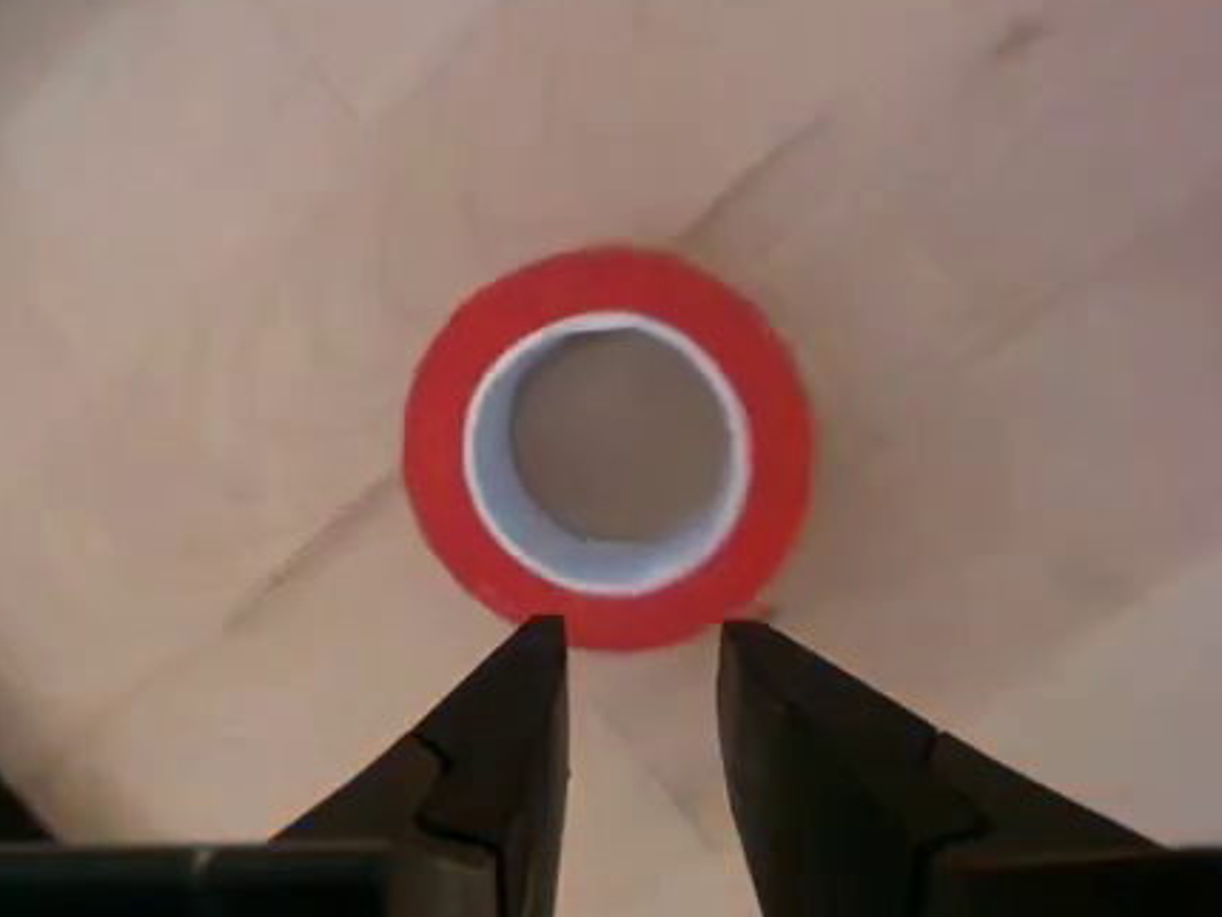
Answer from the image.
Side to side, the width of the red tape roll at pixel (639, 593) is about 6.2 centimetres.
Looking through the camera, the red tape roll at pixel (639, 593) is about 14.1 centimetres away.
